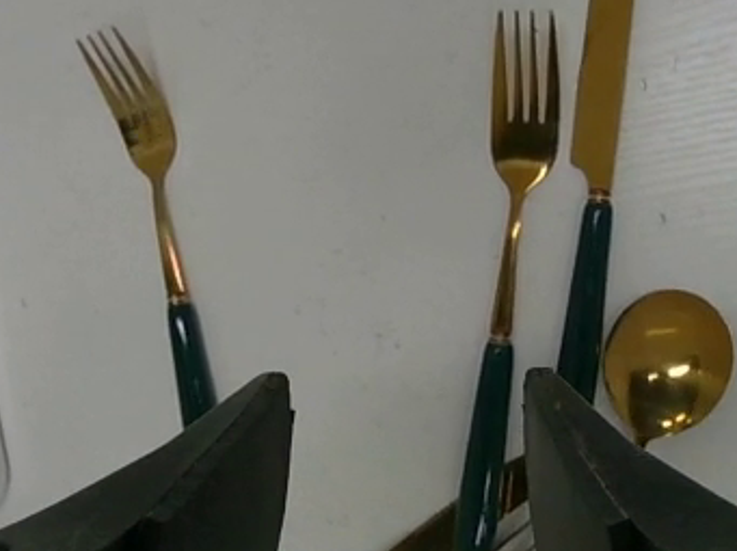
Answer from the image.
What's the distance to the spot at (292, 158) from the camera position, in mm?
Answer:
~327mm
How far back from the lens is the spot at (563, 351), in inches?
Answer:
~11.2in
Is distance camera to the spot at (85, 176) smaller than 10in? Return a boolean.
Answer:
False
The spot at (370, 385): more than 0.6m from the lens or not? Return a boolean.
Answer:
False
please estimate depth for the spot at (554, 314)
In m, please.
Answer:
~0.290m
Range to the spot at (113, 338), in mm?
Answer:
~365mm
